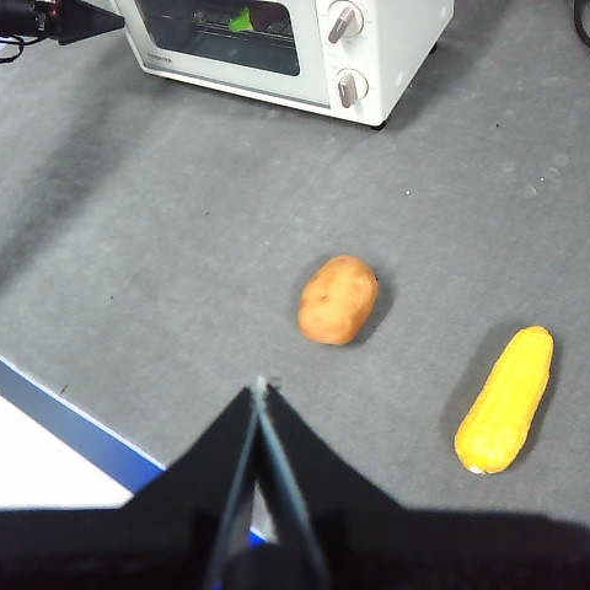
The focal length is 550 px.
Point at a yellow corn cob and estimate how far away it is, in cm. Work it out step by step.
Position in the image: (492, 433)
Opposite edges: (471, 470), (549, 333)
Size in pixels = √((549 − 471)² + (470 − 333)²) = 158 px
Physical size ≈ 12.8 cm
Depth = focal length × physical size / size in pixels = 550 × 12.8 / 158 = 44.6 cm
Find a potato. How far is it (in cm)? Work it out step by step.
Position in the image: (339, 295)
Opposite edges: (317, 341), (358, 258)
Size in pixels = √((358 − 317)² + (341 − 258)²) = 93 px
Physical size ≈ 8.5 cm
Depth = focal length × physical size / size in pixels = 550 × 8.5 / 93 = 50.3 cm
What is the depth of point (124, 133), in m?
0.74
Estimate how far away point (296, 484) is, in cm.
8.6
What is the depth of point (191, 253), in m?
0.61
